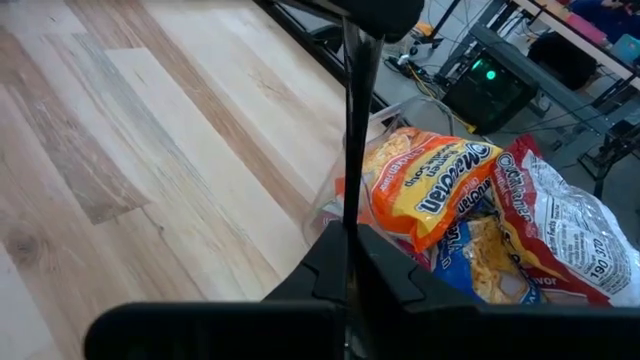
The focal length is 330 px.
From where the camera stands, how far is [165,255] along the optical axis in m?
0.232

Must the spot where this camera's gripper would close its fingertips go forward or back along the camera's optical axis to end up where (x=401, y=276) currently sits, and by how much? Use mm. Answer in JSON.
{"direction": "back", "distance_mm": 41}

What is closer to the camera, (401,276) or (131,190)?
(401,276)

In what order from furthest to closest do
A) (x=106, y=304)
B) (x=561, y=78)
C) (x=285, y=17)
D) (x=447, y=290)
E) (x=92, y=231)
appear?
(x=561, y=78)
(x=285, y=17)
(x=92, y=231)
(x=106, y=304)
(x=447, y=290)

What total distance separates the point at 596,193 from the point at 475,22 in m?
1.796

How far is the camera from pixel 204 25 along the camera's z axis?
1.419 feet

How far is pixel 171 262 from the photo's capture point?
23.0 cm

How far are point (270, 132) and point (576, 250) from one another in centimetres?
28.0

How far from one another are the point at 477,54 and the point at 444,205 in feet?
9.153

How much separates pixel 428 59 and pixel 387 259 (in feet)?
11.484

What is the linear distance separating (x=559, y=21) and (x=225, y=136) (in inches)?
108.82

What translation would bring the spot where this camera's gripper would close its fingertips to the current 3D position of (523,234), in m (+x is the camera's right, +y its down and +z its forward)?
(0.109, 0.013, 0.080)

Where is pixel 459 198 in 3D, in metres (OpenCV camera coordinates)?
(0.106, 0.013, 0.247)

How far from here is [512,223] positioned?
201mm

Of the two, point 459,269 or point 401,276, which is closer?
point 401,276

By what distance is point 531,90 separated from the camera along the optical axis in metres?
2.327

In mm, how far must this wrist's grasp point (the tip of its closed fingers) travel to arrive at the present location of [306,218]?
195

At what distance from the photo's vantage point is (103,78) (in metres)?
0.307

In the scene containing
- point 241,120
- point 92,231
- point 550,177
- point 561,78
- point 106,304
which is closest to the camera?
point 106,304

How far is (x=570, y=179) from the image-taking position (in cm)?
272.9

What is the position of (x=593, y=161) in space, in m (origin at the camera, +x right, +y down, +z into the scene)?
(2.668, -0.192, 3.135)

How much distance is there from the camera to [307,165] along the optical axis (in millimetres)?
348

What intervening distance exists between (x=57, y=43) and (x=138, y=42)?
0.241ft

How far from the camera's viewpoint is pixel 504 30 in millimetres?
2893

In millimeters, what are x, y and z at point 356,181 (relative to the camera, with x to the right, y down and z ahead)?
(11, 0, 95)

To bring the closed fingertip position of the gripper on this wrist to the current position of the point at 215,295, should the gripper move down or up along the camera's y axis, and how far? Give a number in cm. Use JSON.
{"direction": "down", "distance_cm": 6.2}

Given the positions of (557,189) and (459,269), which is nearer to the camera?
(459,269)
